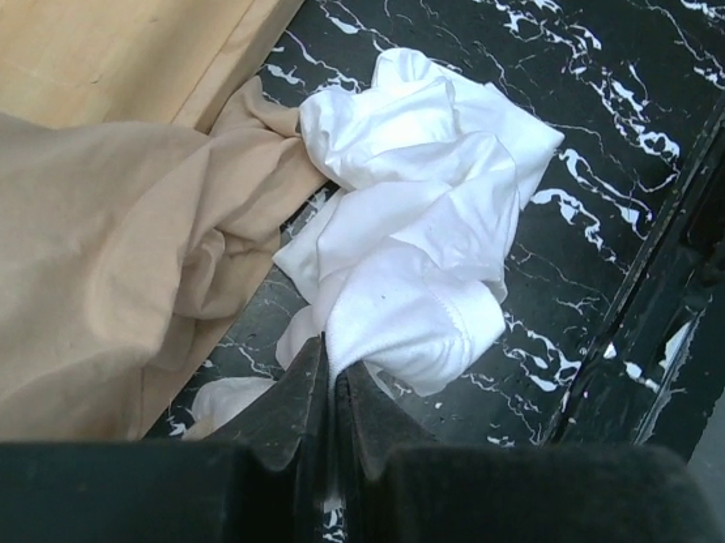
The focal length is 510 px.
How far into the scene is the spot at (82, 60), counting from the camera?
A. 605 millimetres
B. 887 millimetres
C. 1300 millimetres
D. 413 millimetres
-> D
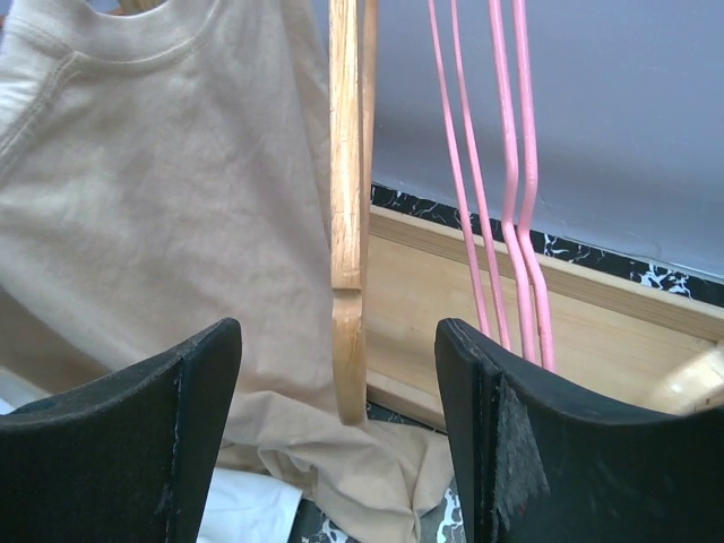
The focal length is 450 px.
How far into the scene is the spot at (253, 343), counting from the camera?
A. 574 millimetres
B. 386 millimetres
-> B
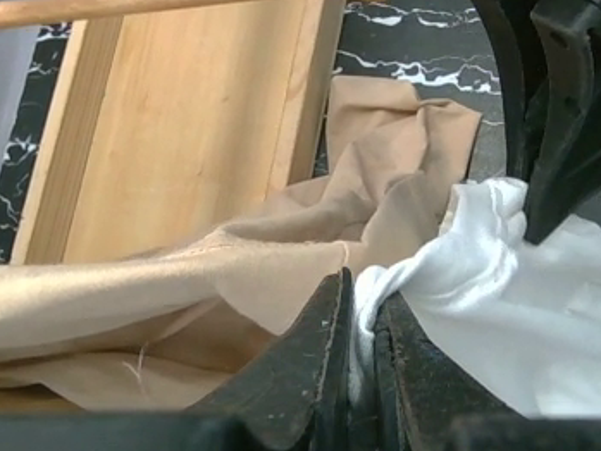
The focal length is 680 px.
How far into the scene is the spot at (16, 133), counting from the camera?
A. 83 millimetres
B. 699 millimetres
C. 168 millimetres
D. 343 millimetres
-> B
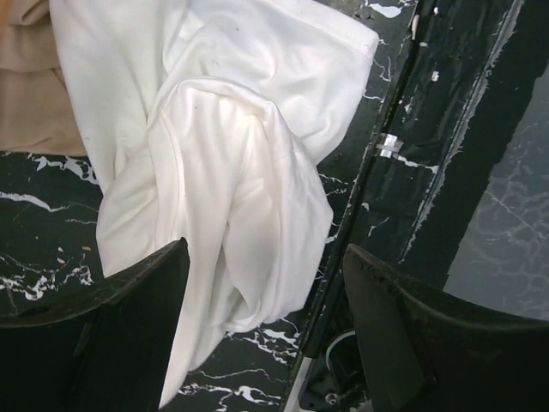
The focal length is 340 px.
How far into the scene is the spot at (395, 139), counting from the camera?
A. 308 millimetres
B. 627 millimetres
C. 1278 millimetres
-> A
